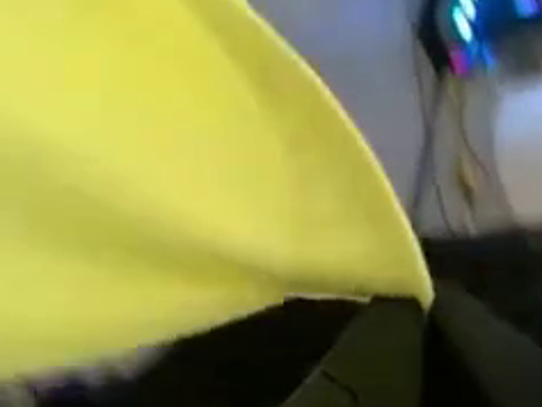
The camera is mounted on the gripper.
(1) For this image, determine the depth of the point at (394, 350).
[a] 17 centimeters
[b] 35 centimeters
[c] 74 centimeters
[d] 8 centimeters
Solution: d
(2) For the point at (490, 337) and the point at (515, 149), which is farther from the camera?
[a] the point at (490, 337)
[b] the point at (515, 149)
Solution: b
(3) Tell me how far into the scene the point at (380, 376) sits, measured from the camera.
[a] 23 centimeters
[b] 13 centimeters
[c] 7 centimeters
Solution: c
(4) When you look at this photo, can you tell me which of the two, the point at (538, 145) or the point at (533, 380), is positioned farther away from the camera that took it?
[a] the point at (538, 145)
[b] the point at (533, 380)
Solution: a
(5) What's the z-distance of the point at (527, 380) from the camera?
[a] 7 centimeters
[b] 3 centimeters
Solution: a
